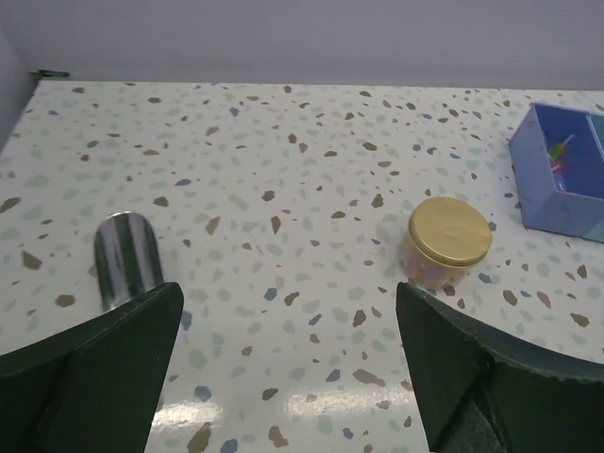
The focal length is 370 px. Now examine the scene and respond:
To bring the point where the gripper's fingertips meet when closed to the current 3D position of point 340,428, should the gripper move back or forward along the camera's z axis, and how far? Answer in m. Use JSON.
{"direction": "forward", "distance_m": 0.173}

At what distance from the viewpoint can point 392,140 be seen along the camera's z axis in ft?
1.795

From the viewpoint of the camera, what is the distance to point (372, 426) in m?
0.324

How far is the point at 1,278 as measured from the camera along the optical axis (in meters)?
0.374

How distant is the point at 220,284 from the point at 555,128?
512mm

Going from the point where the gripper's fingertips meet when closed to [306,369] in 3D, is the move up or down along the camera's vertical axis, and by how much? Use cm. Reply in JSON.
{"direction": "down", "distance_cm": 10.8}

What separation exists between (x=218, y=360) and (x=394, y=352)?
0.171m

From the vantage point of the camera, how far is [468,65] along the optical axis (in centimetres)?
64.2

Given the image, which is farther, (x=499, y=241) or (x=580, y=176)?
(x=580, y=176)

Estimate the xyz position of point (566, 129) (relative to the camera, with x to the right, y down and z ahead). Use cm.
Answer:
(37.1, -14.3, 52.2)

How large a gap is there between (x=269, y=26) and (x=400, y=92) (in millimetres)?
237

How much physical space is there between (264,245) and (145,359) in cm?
31.2

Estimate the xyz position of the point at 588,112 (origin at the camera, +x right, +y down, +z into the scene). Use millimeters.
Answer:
(385, -160, 499)

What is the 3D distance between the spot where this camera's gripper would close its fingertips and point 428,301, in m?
0.056

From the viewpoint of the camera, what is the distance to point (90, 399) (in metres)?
0.083

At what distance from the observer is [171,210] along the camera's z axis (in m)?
0.440

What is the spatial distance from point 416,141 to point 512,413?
0.526m

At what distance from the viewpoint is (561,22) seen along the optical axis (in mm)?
592

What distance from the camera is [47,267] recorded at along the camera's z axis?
0.385 meters

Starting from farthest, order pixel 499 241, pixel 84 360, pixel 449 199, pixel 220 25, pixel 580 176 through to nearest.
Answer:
pixel 220 25 → pixel 580 176 → pixel 499 241 → pixel 449 199 → pixel 84 360

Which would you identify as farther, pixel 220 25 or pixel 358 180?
pixel 220 25

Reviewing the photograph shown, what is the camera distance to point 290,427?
0.319m

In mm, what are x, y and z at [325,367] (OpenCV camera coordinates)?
(16, 132, 350)

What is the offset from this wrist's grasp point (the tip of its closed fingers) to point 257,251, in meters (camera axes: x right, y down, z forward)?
(-0.050, 0.000, 0.270)

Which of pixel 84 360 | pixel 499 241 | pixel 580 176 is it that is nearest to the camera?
pixel 84 360

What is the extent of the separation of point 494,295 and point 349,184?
0.218 meters

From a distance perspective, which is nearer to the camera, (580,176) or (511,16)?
(580,176)
